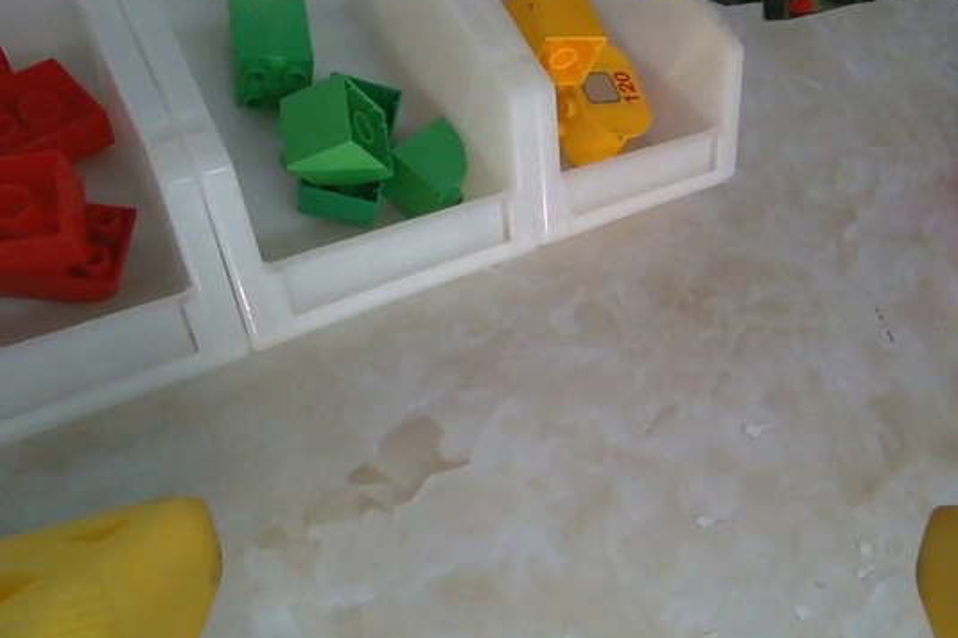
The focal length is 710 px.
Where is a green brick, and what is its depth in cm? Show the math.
Position in the image: (427, 178)
Edges: (390, 199), (463, 151)
Size in pixels = sqrt((463 - 390)^2 + (199 - 151)^2) = 87 px
True size: about 3.8 cm
Depth = focal length * true size / size in pixels = 710 * 3.8 / 87 = 31.0 cm
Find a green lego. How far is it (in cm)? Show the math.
Position in the image: (273, 56)
Edges: (233, 49), (311, 44)
Size in pixels = sqrt((311 - 233)^2 + (49 - 44)^2) = 78 px
True size: about 3.1 cm
Depth = focal length * true size / size in pixels = 710 * 3.1 / 78 = 28.2 cm
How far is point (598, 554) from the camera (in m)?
0.278
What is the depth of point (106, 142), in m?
0.275
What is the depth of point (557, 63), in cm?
32.4
